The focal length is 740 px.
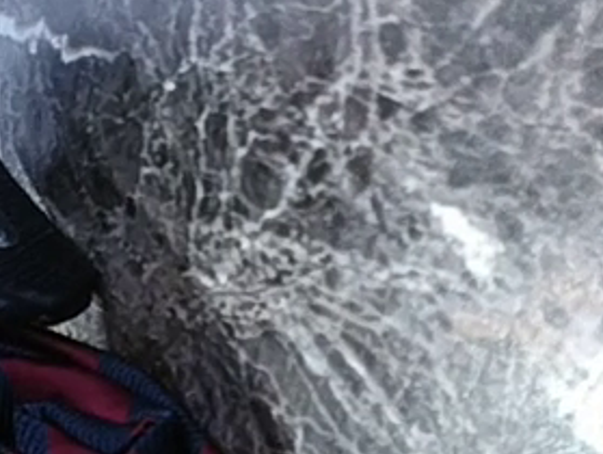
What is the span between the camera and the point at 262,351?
8.7 centimetres

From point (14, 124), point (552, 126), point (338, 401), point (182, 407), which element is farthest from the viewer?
point (14, 124)

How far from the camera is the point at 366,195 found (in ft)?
0.236

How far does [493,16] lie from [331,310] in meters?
0.035

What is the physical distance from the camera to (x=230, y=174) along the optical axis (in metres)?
0.089

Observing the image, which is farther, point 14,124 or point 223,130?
point 14,124

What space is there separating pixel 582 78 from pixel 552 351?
0.069ft

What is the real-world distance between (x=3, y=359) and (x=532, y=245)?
0.253 feet

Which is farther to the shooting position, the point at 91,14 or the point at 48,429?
the point at 91,14

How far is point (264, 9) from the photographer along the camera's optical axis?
81 mm

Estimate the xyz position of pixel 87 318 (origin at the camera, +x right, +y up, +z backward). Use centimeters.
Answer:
(-3.8, -1.7, -12.9)

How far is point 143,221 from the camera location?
0.353 ft

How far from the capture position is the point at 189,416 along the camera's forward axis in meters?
0.102

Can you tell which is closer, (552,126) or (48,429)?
(552,126)

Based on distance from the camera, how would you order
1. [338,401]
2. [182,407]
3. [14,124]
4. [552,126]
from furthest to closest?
[14,124]
[182,407]
[338,401]
[552,126]

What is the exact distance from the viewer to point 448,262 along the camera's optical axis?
0.065m

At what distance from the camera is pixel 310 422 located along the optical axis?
82mm

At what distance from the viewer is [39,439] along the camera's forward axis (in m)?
0.092

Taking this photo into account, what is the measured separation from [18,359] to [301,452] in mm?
46

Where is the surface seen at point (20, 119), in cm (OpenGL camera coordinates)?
(-5.9, 2.3, -14.8)

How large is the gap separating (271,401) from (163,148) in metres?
0.038

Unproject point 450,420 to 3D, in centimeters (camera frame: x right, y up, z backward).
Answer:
(1.4, -1.7, -6.6)
